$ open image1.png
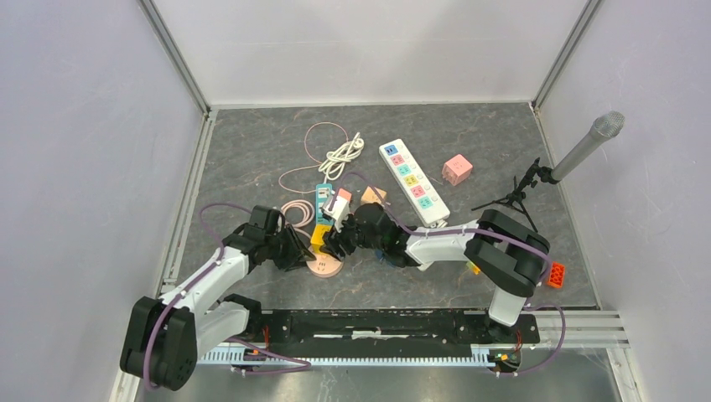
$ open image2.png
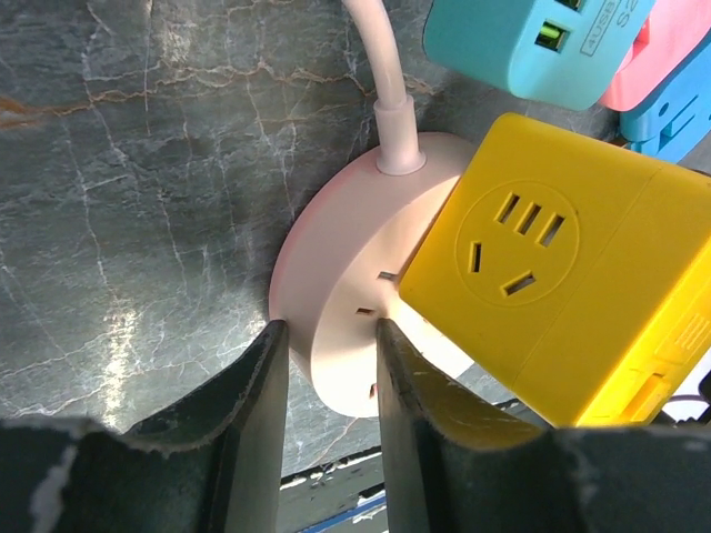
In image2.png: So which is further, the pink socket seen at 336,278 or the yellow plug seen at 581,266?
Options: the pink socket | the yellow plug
the pink socket

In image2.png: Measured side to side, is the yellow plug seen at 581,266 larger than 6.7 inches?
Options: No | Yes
No

